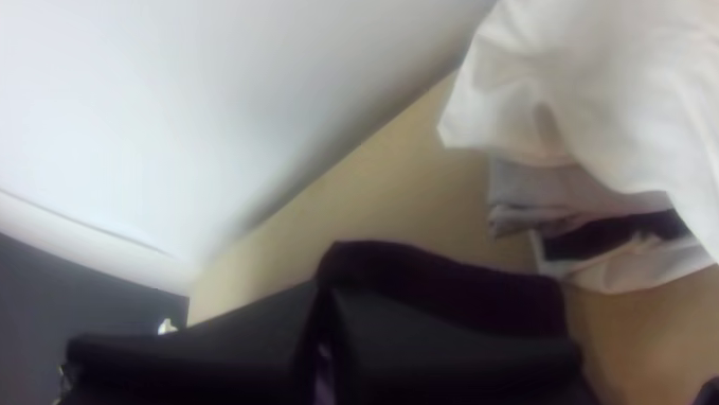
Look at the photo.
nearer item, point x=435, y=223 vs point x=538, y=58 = Point x=538, y=58
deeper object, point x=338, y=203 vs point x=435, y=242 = Point x=338, y=203
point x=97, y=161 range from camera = 75 centimeters
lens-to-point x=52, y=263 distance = 130 centimeters
